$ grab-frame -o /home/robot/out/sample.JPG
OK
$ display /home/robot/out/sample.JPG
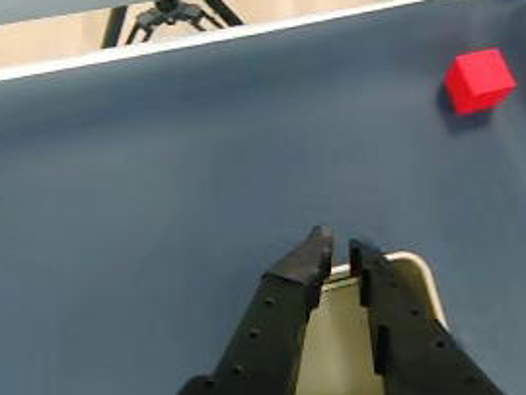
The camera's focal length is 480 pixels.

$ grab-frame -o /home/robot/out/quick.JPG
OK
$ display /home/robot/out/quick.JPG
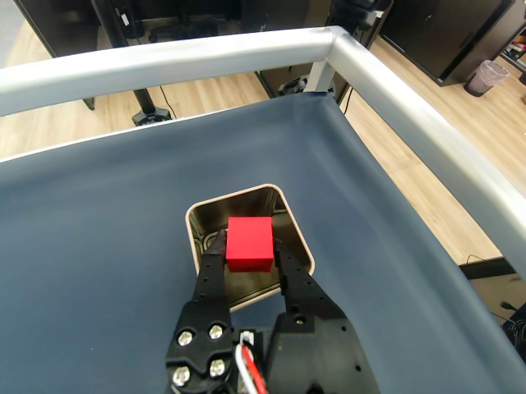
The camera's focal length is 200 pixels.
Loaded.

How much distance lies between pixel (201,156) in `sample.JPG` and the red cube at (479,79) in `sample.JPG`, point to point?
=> 15.1 cm
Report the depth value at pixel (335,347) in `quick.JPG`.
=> 6.9 cm
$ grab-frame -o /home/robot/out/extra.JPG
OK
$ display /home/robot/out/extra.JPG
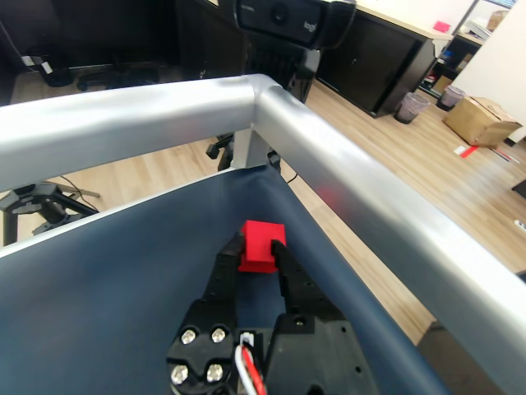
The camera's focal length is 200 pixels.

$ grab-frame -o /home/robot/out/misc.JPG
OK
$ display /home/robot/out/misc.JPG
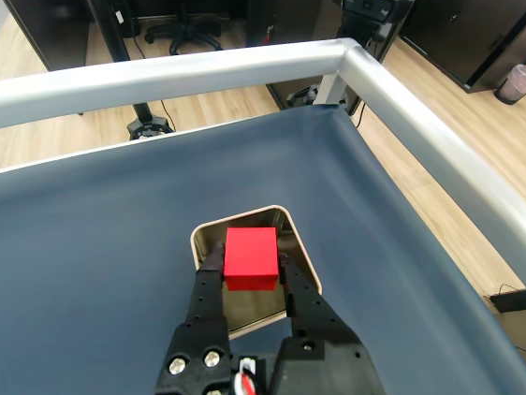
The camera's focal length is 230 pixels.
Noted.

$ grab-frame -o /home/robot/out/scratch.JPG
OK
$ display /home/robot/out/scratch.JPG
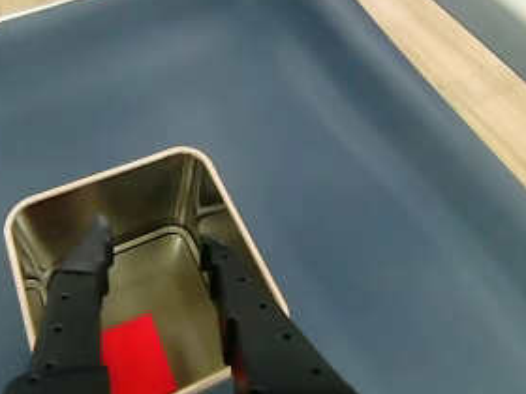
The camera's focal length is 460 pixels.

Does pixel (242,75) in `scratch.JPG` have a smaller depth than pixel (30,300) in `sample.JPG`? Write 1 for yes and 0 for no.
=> 0
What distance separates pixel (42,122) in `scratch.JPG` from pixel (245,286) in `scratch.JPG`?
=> 17.2 cm
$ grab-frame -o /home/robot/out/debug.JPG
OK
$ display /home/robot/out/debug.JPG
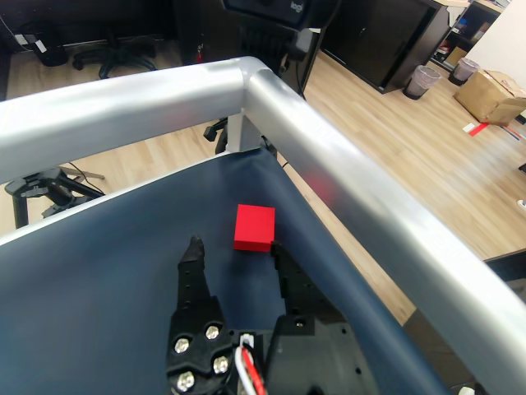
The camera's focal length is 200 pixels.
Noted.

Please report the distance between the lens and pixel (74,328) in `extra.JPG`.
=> 11.4 cm
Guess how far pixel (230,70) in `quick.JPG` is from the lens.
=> 23.2 cm
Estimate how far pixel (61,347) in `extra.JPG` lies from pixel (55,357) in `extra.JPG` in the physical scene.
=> 0.5 cm
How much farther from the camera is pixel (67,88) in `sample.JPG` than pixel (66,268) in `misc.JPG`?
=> 6.5 cm
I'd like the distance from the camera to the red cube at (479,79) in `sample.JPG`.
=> 23.5 cm
